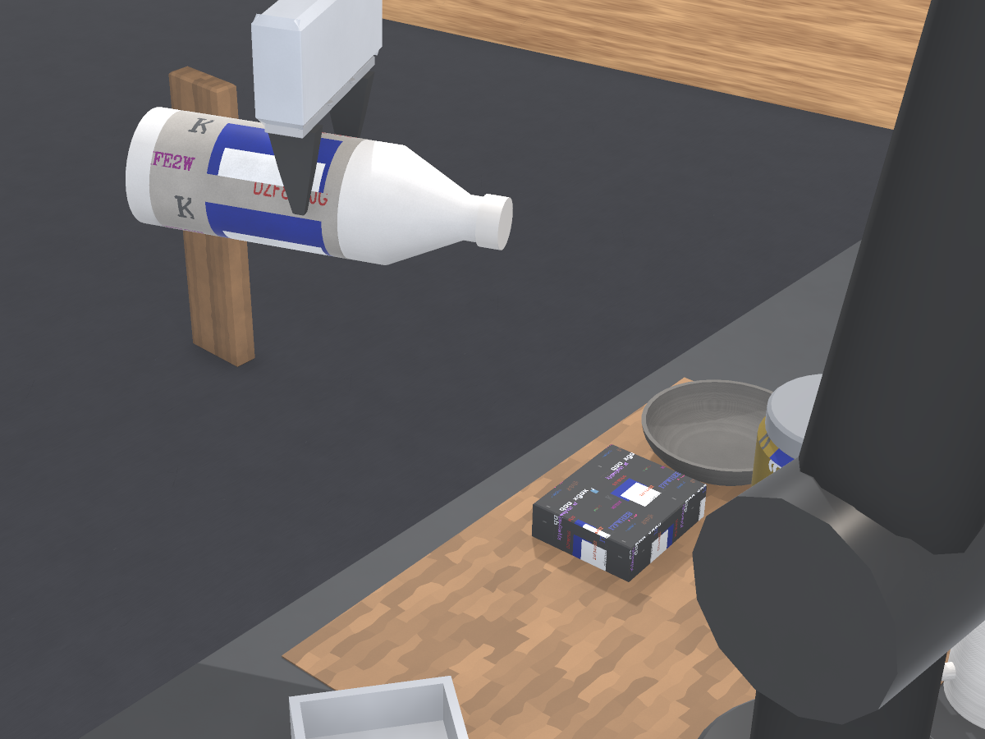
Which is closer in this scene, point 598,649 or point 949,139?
point 949,139

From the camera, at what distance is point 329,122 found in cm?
358.8

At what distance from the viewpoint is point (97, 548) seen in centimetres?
230.1

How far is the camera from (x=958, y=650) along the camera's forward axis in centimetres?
91.4

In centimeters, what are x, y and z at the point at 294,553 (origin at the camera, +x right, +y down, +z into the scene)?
(-27.4, 25.4, 229.8)

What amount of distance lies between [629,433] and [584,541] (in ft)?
0.498

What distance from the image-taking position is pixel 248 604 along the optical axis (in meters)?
2.202

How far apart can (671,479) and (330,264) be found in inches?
79.59

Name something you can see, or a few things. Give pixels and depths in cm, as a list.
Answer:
- box (619, 511): 103.5 cm
- bowl (707, 429): 115.7 cm

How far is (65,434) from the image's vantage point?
8.334 feet

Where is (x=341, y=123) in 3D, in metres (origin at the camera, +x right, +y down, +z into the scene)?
(-0.089, -0.144, 0.973)

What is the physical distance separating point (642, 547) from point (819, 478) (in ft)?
1.053

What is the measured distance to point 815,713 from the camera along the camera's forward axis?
0.729 meters

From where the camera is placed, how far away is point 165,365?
2.718m

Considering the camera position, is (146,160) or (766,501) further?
(146,160)

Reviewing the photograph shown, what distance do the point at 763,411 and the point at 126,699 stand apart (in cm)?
115.7

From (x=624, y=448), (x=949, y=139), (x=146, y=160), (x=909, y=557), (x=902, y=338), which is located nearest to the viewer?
(x=949, y=139)

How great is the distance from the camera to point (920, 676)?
0.746 metres
